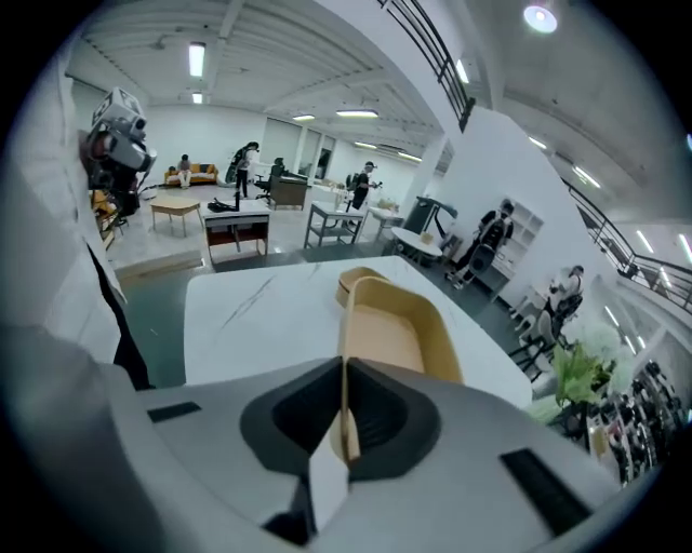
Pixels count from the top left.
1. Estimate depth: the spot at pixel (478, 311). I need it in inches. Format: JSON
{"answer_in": 84.3}
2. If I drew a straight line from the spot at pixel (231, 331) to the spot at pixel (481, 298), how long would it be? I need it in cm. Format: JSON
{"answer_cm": 361.2}
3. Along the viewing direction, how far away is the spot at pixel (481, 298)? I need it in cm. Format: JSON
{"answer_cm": 258.9}
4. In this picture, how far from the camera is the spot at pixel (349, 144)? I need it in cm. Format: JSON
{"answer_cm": 520.9}
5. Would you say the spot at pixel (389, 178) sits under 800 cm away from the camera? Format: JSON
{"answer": true}
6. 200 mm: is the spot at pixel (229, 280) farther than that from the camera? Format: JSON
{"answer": true}
